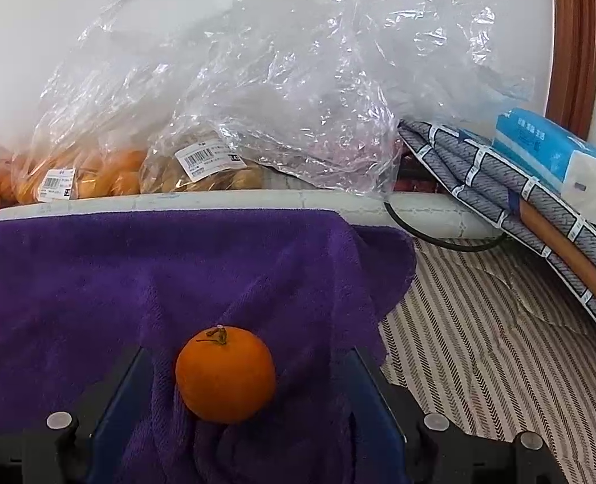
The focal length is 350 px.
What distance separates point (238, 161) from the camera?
301 millimetres

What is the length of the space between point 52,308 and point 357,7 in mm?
289

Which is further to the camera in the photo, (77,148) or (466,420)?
(77,148)

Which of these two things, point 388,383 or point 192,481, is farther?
point 192,481

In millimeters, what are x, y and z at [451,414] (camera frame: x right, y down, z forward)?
(80, 84, 149)

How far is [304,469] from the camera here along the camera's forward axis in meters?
0.120

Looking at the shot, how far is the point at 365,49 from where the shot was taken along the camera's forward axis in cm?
21.0

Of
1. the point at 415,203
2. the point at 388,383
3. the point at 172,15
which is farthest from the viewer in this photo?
the point at 172,15

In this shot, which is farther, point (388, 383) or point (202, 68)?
point (202, 68)

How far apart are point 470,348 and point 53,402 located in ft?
0.763

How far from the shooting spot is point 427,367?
17.4 cm

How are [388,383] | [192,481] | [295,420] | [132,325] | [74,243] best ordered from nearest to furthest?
[388,383] < [192,481] < [295,420] < [132,325] < [74,243]

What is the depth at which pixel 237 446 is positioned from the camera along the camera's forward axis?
12.7 cm

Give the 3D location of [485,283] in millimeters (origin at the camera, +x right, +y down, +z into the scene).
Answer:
(136, 28, 227)

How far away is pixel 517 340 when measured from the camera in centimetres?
18.6

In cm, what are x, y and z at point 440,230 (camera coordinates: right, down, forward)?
(10.6, -1.0, 24.6)

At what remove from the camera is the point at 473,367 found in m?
0.173

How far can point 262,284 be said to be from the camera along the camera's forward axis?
201mm

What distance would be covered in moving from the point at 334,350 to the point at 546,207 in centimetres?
16.8

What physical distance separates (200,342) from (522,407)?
0.173 metres

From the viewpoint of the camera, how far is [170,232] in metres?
0.220

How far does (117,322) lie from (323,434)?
12.8 centimetres

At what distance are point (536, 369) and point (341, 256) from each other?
14.2 cm
